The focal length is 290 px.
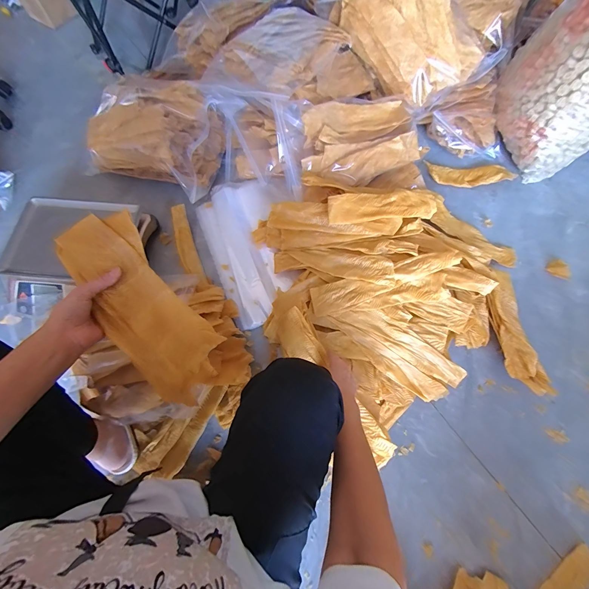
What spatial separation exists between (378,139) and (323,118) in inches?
6.60

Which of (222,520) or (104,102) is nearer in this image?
(222,520)

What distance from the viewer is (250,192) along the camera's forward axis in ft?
2.963

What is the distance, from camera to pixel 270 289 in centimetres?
81.2

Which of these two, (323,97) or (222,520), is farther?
(323,97)

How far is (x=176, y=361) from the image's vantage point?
41.2cm

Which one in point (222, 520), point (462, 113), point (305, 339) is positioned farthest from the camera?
point (462, 113)

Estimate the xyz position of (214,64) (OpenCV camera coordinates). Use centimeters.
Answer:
(-23.3, -67.0, 84.7)

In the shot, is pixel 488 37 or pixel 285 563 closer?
pixel 285 563

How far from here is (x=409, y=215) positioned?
2.389 ft

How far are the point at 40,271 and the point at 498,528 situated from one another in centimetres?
127.5

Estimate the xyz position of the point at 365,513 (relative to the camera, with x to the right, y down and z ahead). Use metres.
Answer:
(0.080, 0.246, 0.327)

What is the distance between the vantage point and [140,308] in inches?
16.01

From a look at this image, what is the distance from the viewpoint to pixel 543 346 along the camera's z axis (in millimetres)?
761

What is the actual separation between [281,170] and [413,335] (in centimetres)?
59.8

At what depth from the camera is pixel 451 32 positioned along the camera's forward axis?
0.814 metres

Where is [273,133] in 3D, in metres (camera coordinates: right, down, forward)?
(-0.062, -0.472, 0.856)

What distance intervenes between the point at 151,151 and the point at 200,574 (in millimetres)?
836

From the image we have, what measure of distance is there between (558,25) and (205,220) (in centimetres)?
105.9

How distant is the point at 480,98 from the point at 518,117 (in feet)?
0.431

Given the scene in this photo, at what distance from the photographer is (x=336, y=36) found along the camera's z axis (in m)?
0.880

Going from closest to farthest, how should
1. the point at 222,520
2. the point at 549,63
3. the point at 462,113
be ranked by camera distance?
the point at 222,520, the point at 549,63, the point at 462,113

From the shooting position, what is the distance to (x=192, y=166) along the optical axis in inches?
33.46
